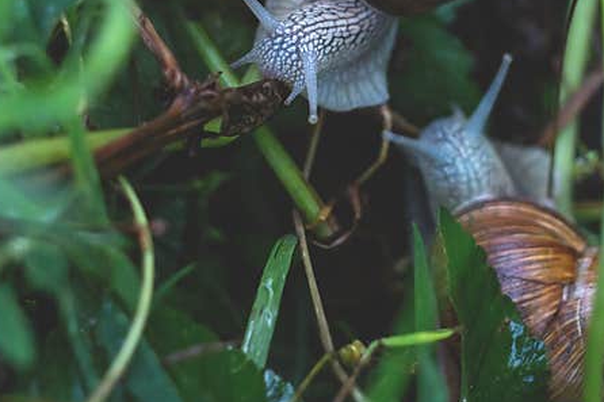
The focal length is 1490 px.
Question: How far away does the snail near [515, 234] sit from the point where this was shot in millimeters? Roughly is fine.
Answer: 271 millimeters.

